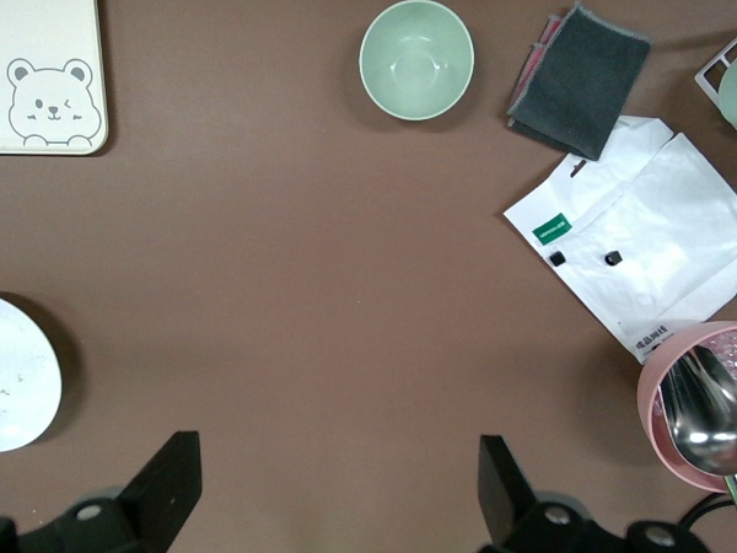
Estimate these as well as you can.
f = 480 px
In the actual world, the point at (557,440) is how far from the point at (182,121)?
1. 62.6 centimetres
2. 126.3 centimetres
1
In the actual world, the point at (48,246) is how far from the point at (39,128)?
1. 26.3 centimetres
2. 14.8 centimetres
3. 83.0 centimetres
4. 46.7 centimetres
2
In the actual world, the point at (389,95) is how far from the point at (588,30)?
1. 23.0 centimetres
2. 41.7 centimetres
1
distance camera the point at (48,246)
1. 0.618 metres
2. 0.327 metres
1
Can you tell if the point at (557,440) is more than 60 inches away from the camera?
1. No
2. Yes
1
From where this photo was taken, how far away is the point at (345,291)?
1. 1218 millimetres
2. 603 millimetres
2
